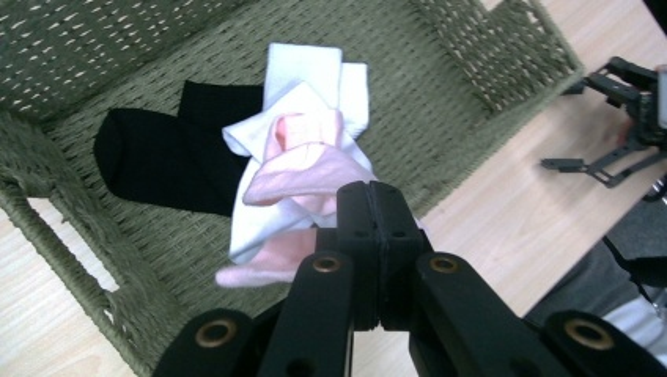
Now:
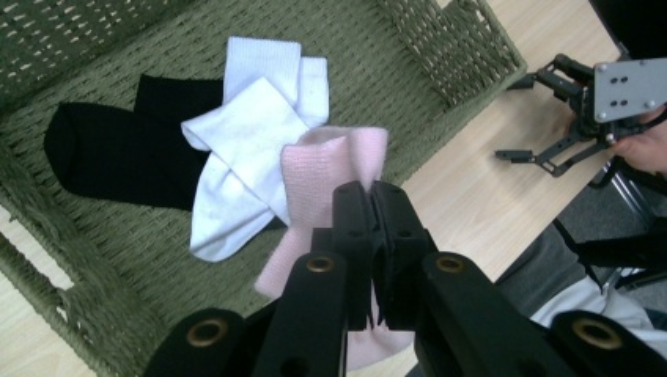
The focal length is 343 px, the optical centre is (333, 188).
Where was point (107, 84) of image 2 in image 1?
[153, 90]
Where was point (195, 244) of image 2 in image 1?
[235, 250]
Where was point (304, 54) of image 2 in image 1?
[344, 60]
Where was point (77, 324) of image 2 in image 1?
[123, 327]
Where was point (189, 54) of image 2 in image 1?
[231, 60]
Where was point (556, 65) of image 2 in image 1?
[609, 68]
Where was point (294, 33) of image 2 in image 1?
[334, 39]
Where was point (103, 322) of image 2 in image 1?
[146, 327]
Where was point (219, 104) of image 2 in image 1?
[259, 110]
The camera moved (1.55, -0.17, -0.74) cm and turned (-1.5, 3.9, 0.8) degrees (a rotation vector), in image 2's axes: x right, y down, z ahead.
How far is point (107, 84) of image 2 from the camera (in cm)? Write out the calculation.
Same point in image 1: (153, 90)
Lens distortion: small
Corrected for the turn = (153, 90) rotated by (1.5, -3.9, -0.8) degrees = (119, 79)
Parallax in x = 119 - 107 = 12 px
Pixels from centre = 119 - 333 = -214 px
Depth = (focal length · move right - pixels from centre · move ahead) / parallax = (343 · 1.55 - (-214) · (-0.74)) / 12 = (531.65 - 158.36) / 12 = 373.29 / 12 = 31.1 cm
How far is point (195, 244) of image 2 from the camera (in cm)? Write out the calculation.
Same point in image 1: (235, 250)
Lens distortion: small
Corrected for the turn = (235, 250) rotated by (1.5, -3.9, -0.8) degrees = (211, 244)
Parallax in x = 211 - 195 = 16 px
Pixels from centre = 211 - 333 = -122 px
Depth = (focal length · move right - pixels from centre · move ahead) / parallax = (343 · 1.55 - (-122) · (-0.74)) / 16 = (531.65 - 90.28) / 16 = 441.37 / 16 = 27.6 cm
